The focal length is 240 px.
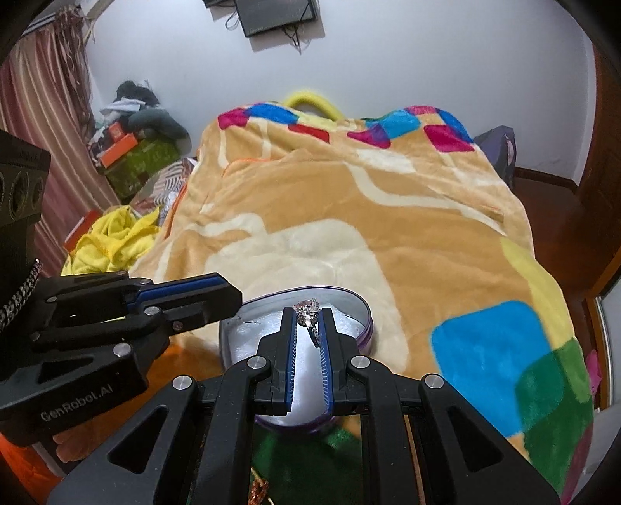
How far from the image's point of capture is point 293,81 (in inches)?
42.16

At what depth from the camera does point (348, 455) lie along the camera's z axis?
96mm

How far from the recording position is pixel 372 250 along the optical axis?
0.209 meters

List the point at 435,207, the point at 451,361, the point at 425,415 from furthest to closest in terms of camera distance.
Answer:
the point at 435,207, the point at 451,361, the point at 425,415

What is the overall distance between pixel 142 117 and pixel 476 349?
71.09 inches

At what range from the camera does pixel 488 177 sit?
36.4 centimetres

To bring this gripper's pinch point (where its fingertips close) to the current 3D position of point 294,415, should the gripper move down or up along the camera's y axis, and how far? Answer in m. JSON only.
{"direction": "down", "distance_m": 0.038}

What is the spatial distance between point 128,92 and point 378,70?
1672 mm

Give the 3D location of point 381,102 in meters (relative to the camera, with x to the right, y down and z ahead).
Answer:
(0.427, -0.838, 1.057)

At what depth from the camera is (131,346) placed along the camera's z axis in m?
0.063

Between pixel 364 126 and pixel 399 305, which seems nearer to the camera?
pixel 399 305

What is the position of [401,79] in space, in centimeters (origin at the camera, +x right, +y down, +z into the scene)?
(51.3, -92.4, 92.0)

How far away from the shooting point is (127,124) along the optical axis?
1058 millimetres

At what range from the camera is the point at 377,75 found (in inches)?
37.04

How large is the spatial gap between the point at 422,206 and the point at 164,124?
1699 mm

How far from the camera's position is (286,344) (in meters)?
0.088

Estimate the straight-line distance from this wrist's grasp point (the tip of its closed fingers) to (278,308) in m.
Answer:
0.040

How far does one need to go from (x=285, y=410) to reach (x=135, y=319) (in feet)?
0.223

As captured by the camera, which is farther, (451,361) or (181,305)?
(451,361)

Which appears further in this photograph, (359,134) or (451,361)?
(359,134)

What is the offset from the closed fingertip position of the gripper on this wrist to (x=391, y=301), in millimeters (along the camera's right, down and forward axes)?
(65, -4, 40)

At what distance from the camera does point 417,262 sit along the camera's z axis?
0.605 ft

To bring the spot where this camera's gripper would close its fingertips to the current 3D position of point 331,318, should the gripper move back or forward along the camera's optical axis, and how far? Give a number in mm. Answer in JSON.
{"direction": "back", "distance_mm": 23}

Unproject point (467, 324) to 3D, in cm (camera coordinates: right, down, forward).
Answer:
(11.7, 4.8, 13.6)

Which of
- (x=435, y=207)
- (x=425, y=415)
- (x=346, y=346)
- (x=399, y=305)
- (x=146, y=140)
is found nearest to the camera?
(x=425, y=415)

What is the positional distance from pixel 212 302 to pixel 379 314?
115 mm

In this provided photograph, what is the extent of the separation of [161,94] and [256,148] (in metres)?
1.448
